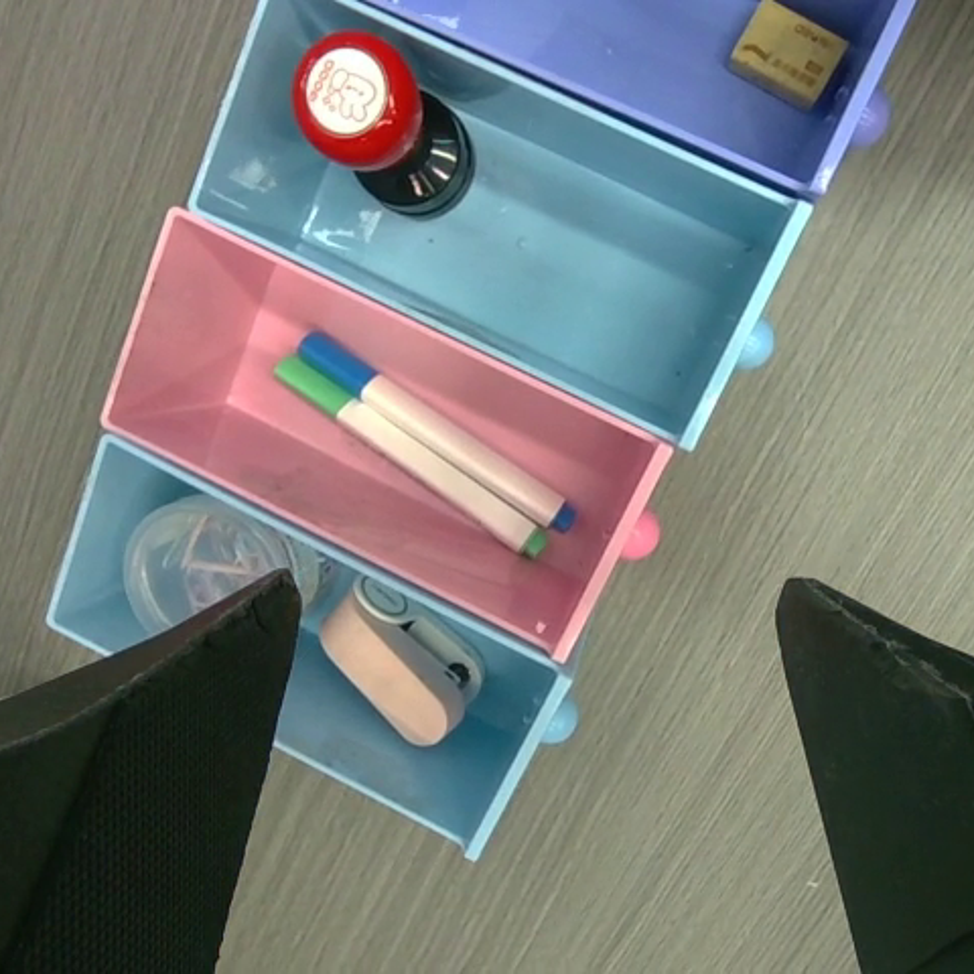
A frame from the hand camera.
1. Is the blue bin @ x=605, y=258 on the gripper's line, within 20mm?
A. Yes
B. No
B.
2. how far in front of the tool tip is the blue bin @ x=605, y=258, along the approach
A. 265mm
B. 169mm
B.
